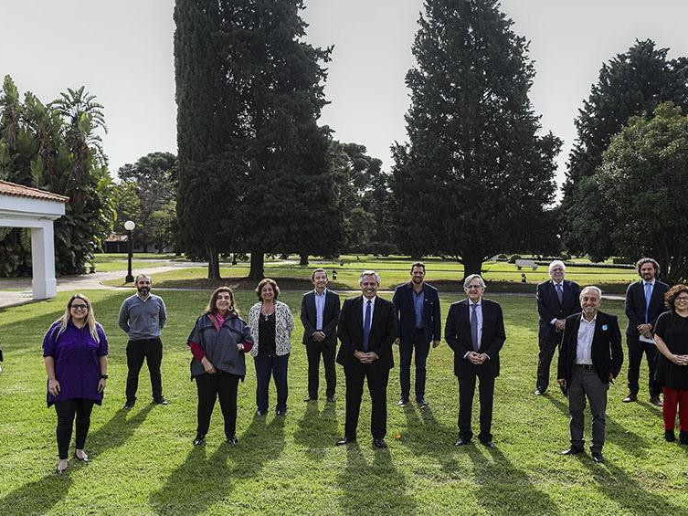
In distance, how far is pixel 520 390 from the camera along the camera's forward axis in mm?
8269

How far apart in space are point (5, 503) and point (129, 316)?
289 centimetres

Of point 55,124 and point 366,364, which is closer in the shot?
point 366,364

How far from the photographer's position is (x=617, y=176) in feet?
65.8

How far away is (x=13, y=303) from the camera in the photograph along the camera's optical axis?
19234 millimetres

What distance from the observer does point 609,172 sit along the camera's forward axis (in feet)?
68.2

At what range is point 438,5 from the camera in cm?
2808

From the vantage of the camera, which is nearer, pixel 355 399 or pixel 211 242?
pixel 355 399

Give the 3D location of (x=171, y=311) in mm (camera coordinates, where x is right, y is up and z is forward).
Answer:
(-5099, -1597, 17158)

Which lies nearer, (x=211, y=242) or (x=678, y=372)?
(x=678, y=372)

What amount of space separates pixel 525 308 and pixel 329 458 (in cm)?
1413

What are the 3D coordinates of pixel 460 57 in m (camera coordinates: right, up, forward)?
(5.63, 9.74, 27.36)

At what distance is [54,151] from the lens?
113 feet

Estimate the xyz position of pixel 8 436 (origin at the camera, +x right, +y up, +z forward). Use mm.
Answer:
(-3650, -1944, 6410)

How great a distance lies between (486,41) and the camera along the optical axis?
27446mm

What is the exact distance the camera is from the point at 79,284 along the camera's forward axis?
1102 inches

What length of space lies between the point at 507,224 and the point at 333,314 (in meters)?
20.8

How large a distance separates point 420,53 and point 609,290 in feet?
48.8

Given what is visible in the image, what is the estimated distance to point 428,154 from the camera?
89.5ft

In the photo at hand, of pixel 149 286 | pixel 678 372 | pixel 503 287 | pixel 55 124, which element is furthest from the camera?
pixel 55 124

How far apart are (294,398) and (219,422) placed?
1.31 metres

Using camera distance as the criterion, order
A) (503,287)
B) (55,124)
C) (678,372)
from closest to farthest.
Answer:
(678,372)
(503,287)
(55,124)

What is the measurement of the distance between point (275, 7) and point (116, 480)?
2596cm
